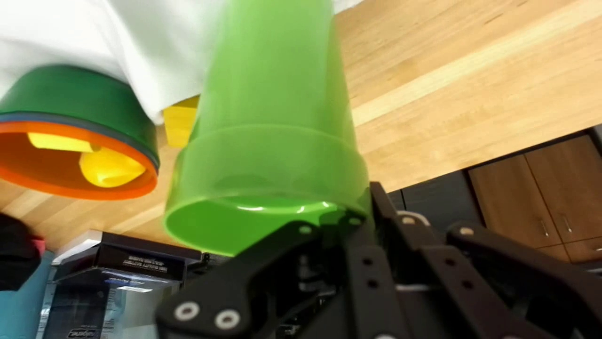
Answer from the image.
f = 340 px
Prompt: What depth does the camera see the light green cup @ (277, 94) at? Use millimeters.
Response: 131 millimeters.

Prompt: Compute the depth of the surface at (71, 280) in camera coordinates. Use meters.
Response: Estimated at 0.600 meters.

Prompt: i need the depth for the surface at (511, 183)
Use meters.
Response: 2.210 meters.

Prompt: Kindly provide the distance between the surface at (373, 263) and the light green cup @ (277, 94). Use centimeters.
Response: Straight line: 7.2 centimeters.

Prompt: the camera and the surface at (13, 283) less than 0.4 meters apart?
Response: no

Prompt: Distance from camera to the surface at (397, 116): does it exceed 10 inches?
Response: yes

